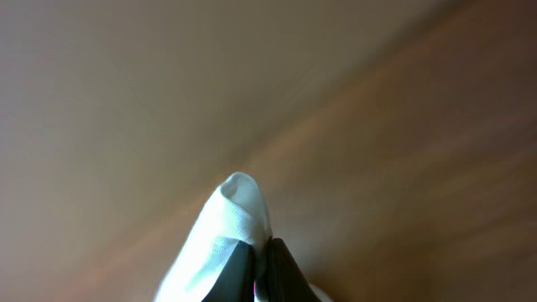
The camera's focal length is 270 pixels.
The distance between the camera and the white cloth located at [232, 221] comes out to 9.8 centimetres.
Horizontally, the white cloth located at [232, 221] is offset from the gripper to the left.
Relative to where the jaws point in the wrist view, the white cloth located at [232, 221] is 0.7 centimetres up.
